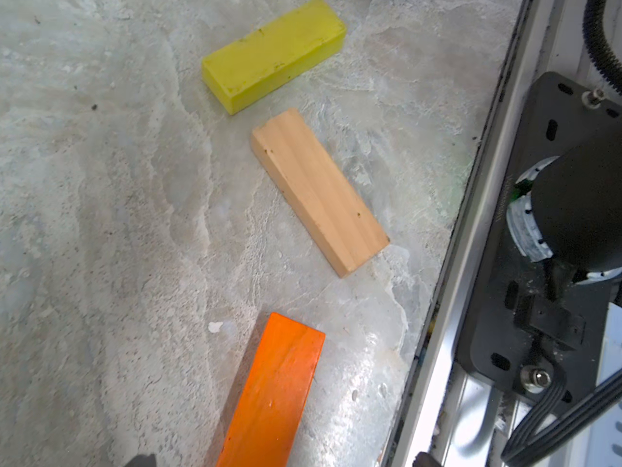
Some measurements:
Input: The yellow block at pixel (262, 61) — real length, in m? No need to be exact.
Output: 0.09 meters
